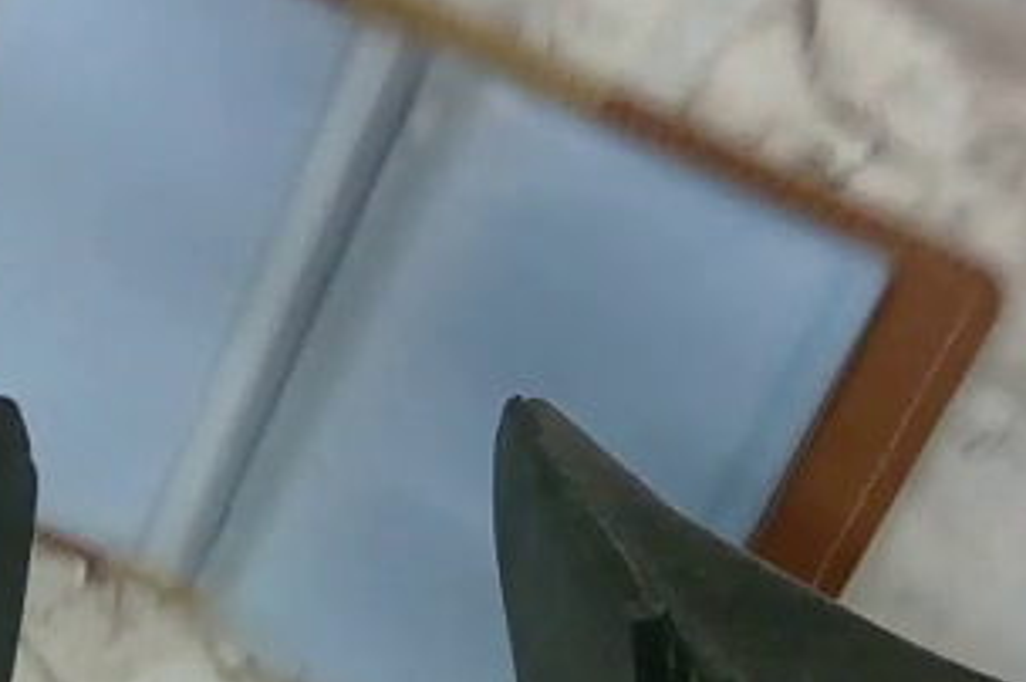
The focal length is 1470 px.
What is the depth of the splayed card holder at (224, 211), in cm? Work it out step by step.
True size ≈ 9.6 cm
Opposite edges: (184, 582), (492, 35)
Size in pixels = √((492 - 184)² + (582 - 35)²) = 628 px
Distance from the camera = focal length × true size / size in pixels = 1470 × 9.6 / 628 = 22.5 cm
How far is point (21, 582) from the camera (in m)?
0.144
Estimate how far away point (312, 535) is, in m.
0.219
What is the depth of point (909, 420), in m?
0.188
